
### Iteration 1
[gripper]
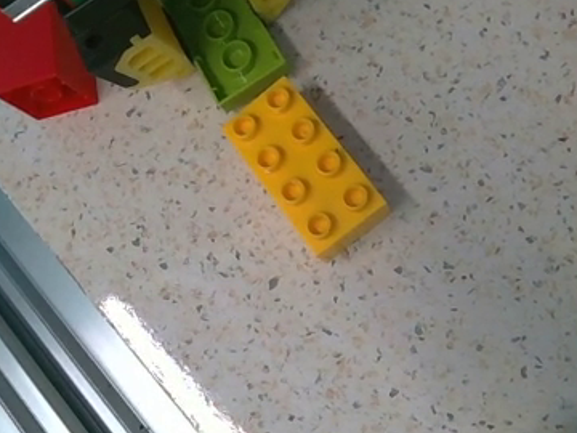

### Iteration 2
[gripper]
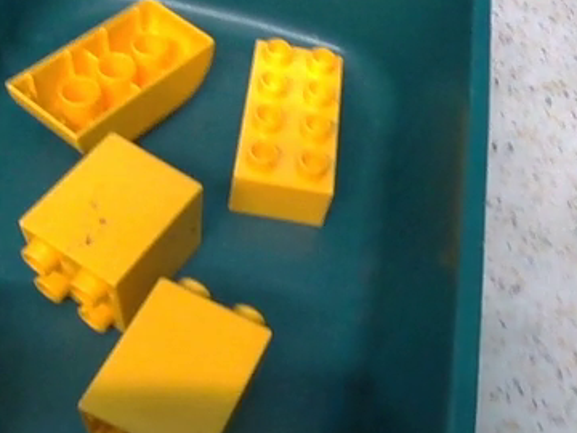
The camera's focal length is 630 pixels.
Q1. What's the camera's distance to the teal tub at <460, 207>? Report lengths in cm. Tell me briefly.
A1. It's about 14.8 cm away.

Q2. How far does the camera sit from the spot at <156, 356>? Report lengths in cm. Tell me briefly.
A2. Maybe 14.6 cm.

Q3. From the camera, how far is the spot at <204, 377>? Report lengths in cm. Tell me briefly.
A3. 14.6 cm or so.

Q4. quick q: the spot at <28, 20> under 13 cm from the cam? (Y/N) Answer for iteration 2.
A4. N

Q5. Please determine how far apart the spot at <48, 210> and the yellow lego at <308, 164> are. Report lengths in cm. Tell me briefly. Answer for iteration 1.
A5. It's about 12.4 cm.

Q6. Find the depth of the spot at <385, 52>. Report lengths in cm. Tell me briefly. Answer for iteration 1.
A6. Estimated at 25.4 cm.

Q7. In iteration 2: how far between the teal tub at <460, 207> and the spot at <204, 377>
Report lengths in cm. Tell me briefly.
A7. My estimate is 7.2 cm.

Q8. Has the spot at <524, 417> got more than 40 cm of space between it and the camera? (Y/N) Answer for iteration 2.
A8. N

